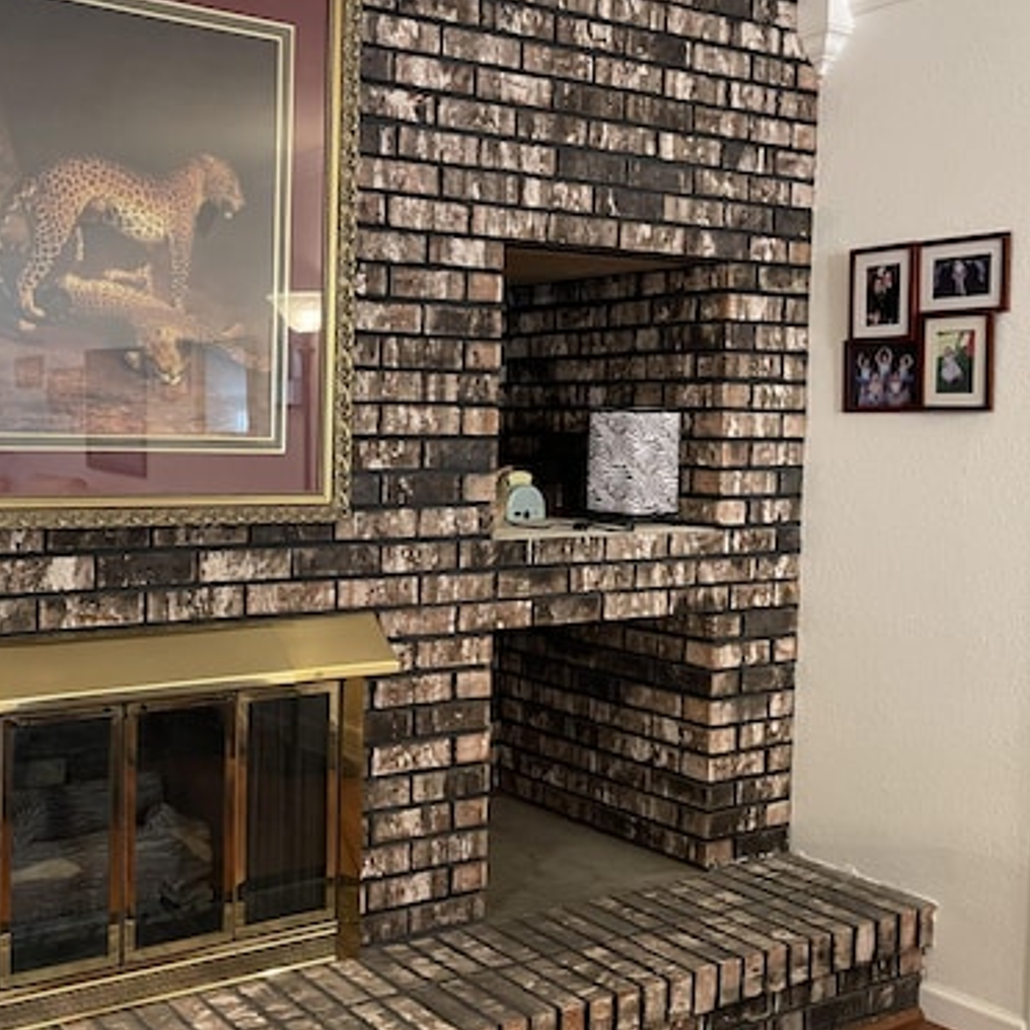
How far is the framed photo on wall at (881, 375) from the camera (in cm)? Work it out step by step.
Endpoints: (841, 375), (920, 375)
Actual size ≈ 18.9 cm
Size in the image = 920 - 841 = 79 px
Focal length ≈ 1330 px
Distance from the camera = focal length × actual size / size in the image = 1330 × 18.9 / 79 = 318.2 cm
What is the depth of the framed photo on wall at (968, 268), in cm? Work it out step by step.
Endpoints: (916, 273), (1009, 273)
Actual size ≈ 21.1 cm
Size in the image = 1009 - 916 = 93 px
Distance from the camera = focal length × actual size / size in the image = 1330 × 21.1 / 93 = 301.8 cm
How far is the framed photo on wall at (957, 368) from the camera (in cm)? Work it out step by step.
Endpoints: (958, 314), (958, 411)
Actual size ≈ 22.1 cm
Size in the image = 411 - 314 = 97 px
Distance from the camera = focal length × actual size / size in the image = 1330 × 22.1 / 97 = 303.0 cm
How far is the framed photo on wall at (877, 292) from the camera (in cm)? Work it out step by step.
Endpoints: (880, 246), (880, 339)
Actual size ≈ 22.2 cm
Size in the image = 339 - 246 = 93 px
Distance from the camera = focal length × actual size / size in the image = 1330 × 22.2 / 93 = 317.5 cm
